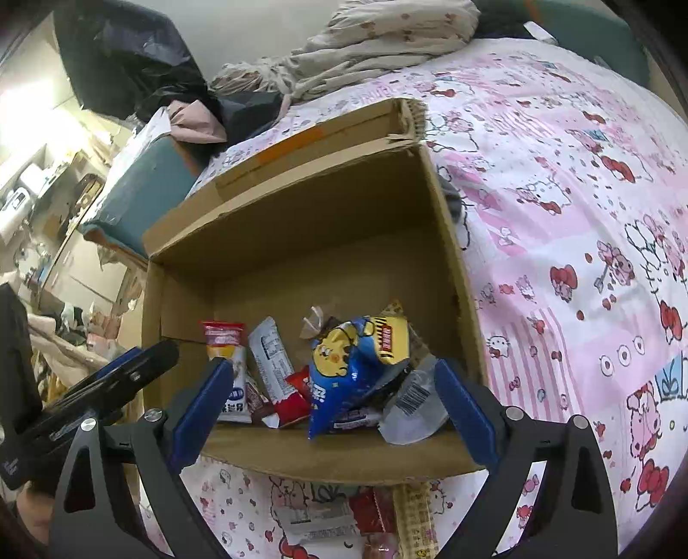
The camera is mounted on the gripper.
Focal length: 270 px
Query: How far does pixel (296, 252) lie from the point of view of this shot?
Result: 10.3 in
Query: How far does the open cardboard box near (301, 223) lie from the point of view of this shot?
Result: 8.5 in
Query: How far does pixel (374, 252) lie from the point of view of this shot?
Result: 9.5 in
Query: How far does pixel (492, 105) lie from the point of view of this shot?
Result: 12.1 in
